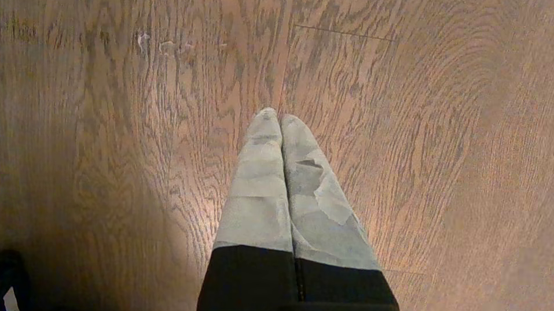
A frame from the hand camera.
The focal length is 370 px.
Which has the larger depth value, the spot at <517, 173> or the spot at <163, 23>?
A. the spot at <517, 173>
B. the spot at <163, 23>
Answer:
A.
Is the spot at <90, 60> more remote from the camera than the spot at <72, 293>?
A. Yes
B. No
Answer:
B.
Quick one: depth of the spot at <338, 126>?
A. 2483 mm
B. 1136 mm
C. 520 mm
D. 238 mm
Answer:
C.
